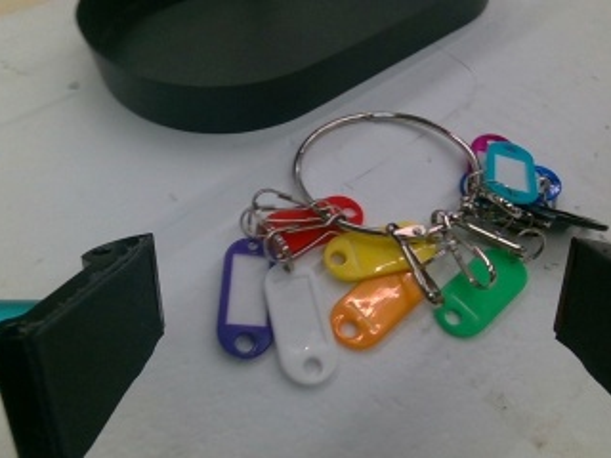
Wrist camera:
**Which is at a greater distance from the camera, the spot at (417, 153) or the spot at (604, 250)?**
the spot at (417, 153)

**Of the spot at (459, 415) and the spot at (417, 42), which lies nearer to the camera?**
the spot at (459, 415)

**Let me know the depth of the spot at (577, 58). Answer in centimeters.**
about 26.4cm

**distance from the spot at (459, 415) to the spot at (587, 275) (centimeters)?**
about 8.3cm

